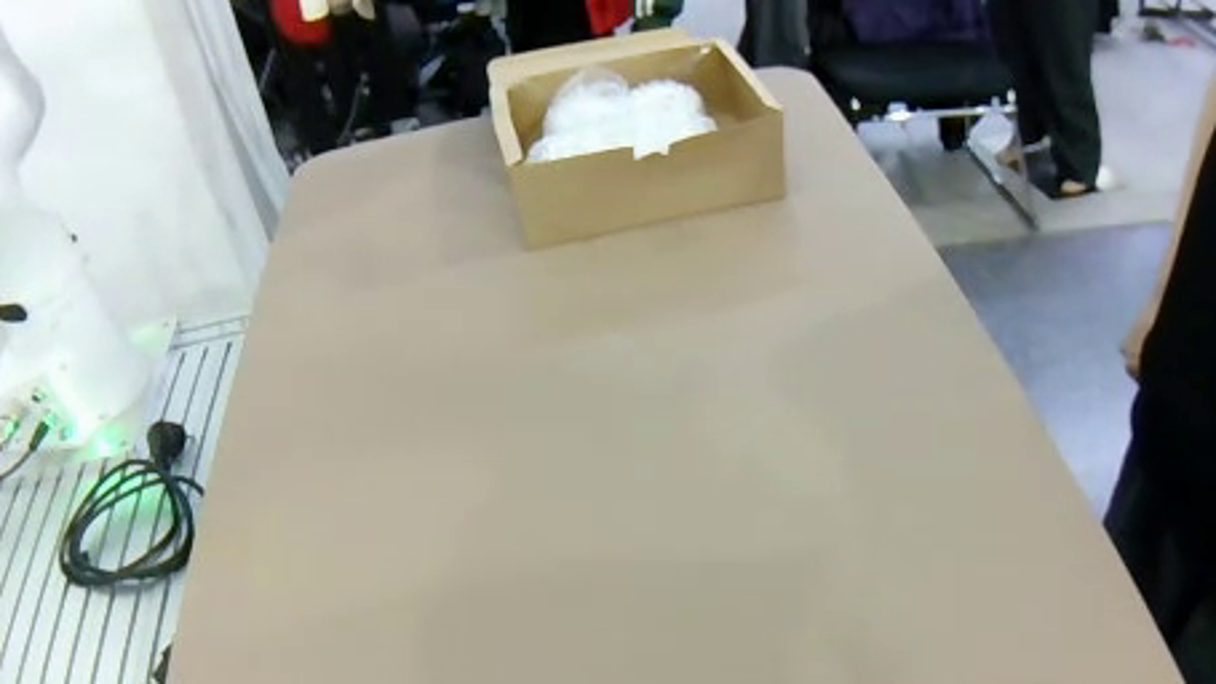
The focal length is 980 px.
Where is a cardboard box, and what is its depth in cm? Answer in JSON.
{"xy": [570, 199], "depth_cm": 81.4}
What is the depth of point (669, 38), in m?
0.95
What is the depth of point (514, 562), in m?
0.60
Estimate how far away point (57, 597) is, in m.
0.81
